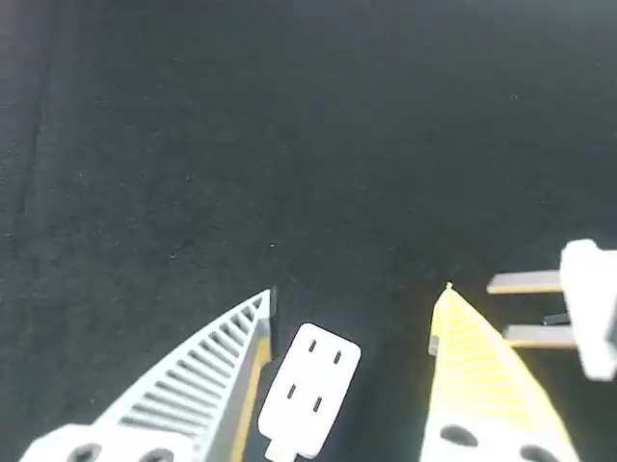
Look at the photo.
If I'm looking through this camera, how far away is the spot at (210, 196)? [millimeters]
301 mm.

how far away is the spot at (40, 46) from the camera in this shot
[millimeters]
401 mm.

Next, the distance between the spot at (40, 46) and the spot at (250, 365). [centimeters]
42.6 cm.

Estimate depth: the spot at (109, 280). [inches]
9.8 in.

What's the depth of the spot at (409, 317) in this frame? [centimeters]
25.5 cm.

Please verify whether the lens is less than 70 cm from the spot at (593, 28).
Yes.

